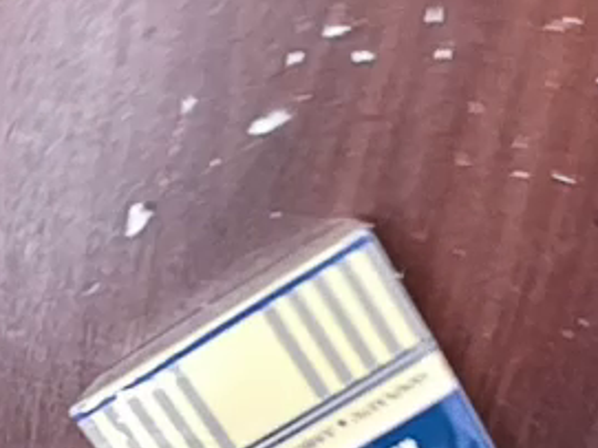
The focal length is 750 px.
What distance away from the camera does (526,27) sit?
0.145m

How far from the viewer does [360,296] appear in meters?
0.131

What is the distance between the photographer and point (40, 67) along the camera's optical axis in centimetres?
14.6

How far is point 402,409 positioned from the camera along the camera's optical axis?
134 millimetres

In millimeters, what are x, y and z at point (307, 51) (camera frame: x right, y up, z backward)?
(2, 34, -146)

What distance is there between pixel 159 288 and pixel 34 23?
61 millimetres

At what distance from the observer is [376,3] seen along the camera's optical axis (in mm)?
145

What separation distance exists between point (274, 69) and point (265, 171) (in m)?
0.020

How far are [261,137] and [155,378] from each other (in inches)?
2.01

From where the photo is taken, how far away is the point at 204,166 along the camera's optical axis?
0.149 meters

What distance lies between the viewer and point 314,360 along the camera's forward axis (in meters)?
0.132

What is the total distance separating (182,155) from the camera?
14.8 cm

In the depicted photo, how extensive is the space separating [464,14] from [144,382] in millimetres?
95

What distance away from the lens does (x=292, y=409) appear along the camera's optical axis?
0.437 ft

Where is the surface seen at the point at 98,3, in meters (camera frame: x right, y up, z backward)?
(-0.041, 0.045, -0.145)

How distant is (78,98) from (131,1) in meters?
0.022

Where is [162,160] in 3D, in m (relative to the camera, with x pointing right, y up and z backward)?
(-0.027, 0.013, -0.148)

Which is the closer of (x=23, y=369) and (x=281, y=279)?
(x=281, y=279)

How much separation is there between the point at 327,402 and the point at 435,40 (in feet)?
0.242
